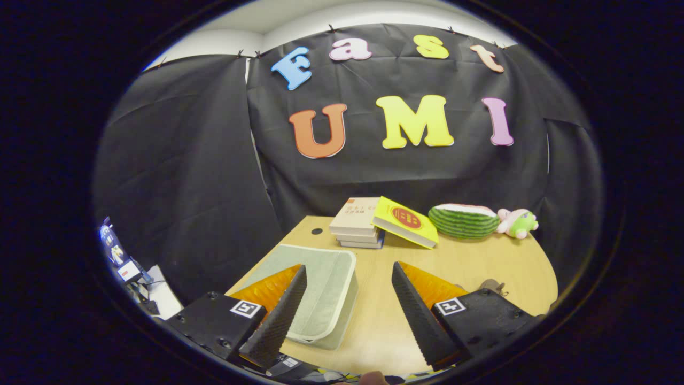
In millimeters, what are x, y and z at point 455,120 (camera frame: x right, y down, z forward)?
(544, -462, 679)

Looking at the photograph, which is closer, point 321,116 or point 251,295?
point 251,295

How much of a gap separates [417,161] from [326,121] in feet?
1.78

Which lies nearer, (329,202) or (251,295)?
(251,295)

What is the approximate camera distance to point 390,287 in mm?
436

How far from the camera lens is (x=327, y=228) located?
85.4 cm

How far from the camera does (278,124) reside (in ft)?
3.12

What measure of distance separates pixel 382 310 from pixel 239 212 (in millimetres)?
978

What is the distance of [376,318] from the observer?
33.5 cm

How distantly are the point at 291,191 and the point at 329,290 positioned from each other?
0.92 metres

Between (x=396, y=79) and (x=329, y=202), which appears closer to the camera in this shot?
(x=396, y=79)

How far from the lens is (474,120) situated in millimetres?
638

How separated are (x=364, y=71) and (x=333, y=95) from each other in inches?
9.86

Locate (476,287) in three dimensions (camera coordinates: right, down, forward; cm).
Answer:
(37.6, 29.5, 33.8)

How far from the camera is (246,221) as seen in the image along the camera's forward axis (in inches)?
38.04

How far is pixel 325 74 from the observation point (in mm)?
770

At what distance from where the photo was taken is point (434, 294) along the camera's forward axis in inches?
3.40
